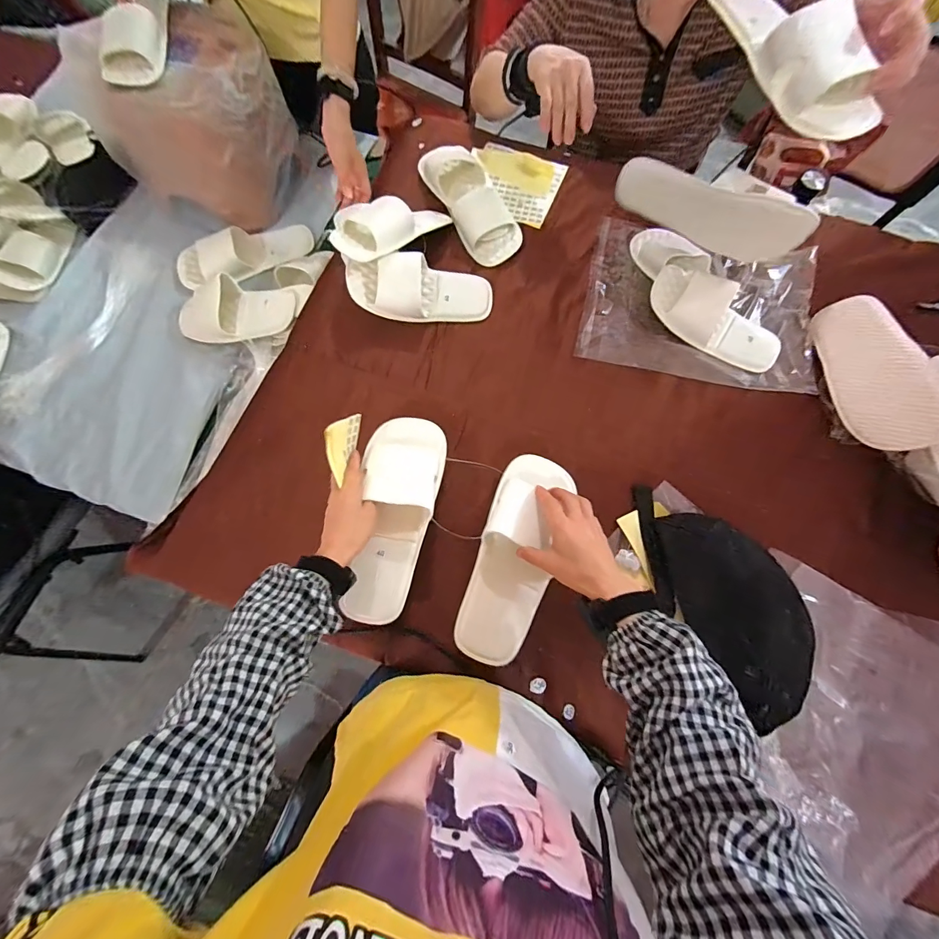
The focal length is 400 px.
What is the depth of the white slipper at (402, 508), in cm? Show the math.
Opposite edges: (410, 417), (378, 625)
True span across the view ~ 28.4 cm
Span in the image = sqrt((410 - 378)**2 + (625 - 417)**2) = 210 px
Depth = focal length * true span / span in the image = 400 * 28.4 / 210 = 54.1 cm
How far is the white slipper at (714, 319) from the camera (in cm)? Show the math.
Opposite edges: (652, 283), (781, 347)
True span across the view ~ 23.1 cm
Span in the image = sqrt((781 - 652)**2 + (347 - 283)**2) = 144 px
Depth = focal length * true span / span in the image = 400 * 23.1 / 144 = 64.2 cm
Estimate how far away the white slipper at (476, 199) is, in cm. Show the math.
Opposite edges: (436, 148), (507, 261)
True span across the view ~ 24.6 cm
Span in the image = sqrt((507 - 436)**2 + (261 - 148)**2) = 133 px
Depth = focal length * true span / span in the image = 400 * 24.6 / 133 = 74.0 cm
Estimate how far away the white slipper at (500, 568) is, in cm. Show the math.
Opposite edges: (545, 458), (482, 663)
True span across the view ~ 28.7 cm
Span in the image = sqrt((545 - 482)**2 + (663 - 458)**2) = 214 px
Depth = focal length * true span / span in the image = 400 * 28.7 / 214 = 53.6 cm
